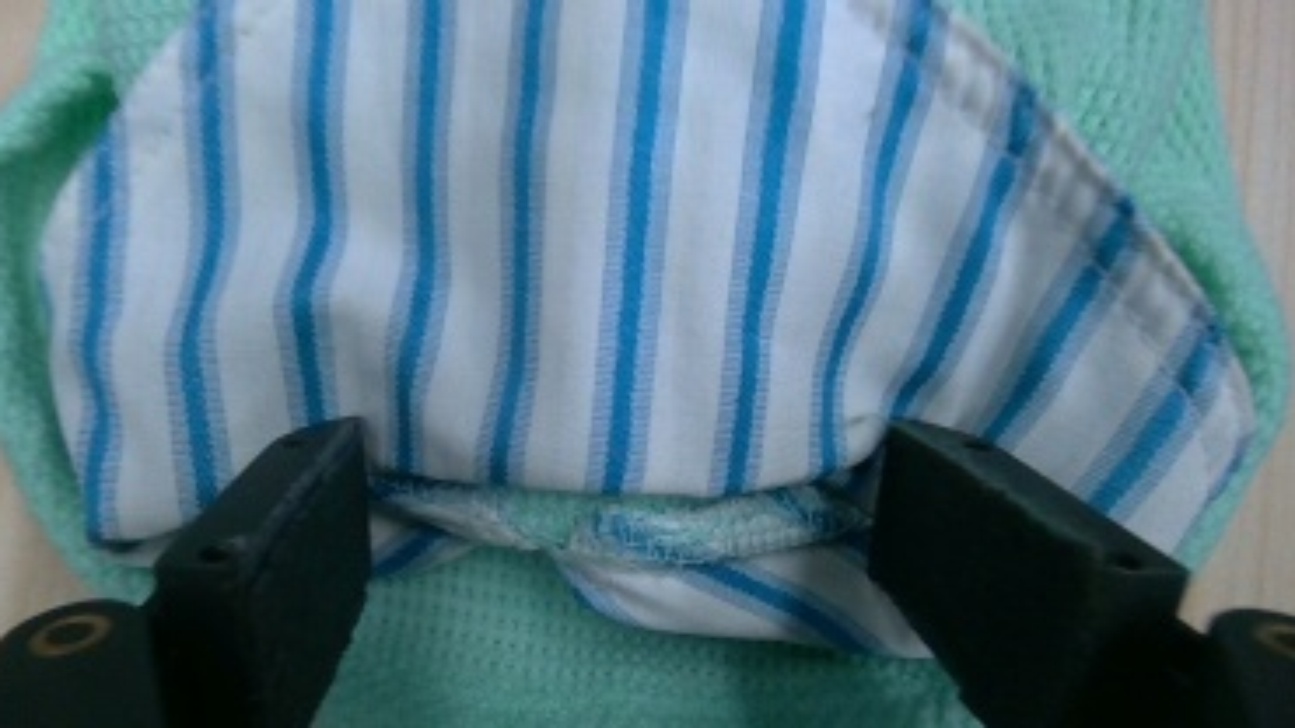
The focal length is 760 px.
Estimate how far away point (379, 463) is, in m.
0.09
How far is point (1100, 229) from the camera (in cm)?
8.5
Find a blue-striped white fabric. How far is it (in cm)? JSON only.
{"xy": [631, 239], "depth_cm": 8.6}
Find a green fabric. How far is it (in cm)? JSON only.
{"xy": [502, 687], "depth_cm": 9.3}
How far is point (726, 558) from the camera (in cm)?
9.1
